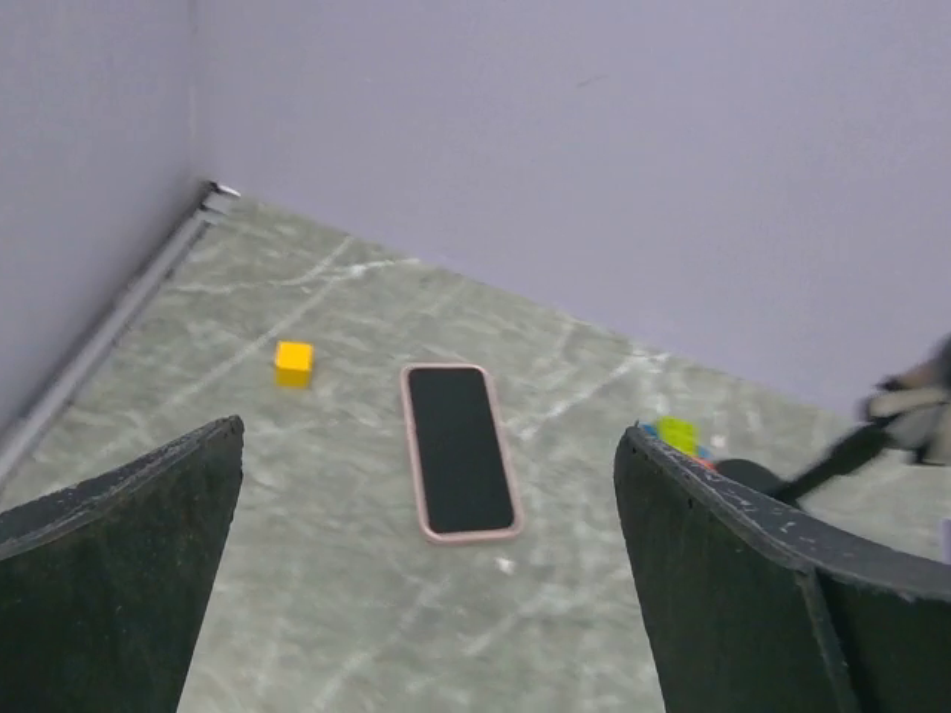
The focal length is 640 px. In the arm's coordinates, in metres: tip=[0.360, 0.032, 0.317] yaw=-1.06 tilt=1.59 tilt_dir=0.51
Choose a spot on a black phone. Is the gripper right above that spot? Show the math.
Black phone: pixel (461, 467)
Going straight down, the gripper lands at: (288, 711)
Error right in the picture ≈ 0.100 m
Error up in the picture ≈ 0.172 m
Picture right, in the arm's axes = (cos(yaw), sin(yaw)) = (cos(-1.06), sin(-1.06)) = (0.489, -0.872)
Picture up, in the arm's axes = (-sin(yaw), cos(yaw)) = (0.872, 0.489)
Move = error right × picture right + error up × picture up = 0.100 × (0.489, -0.872) + 0.172 × (0.872, 0.489) = (0.199, -0.003) m
Target = tip + move = (0.360, 0.032) + (0.199, -0.003) = (0.559, 0.029) m
Distance to move = √(0.199² + (-0.003)²) = 0.199 m
Lined up (within 0.02 m)? 0.199 ≥ 0.02, so no
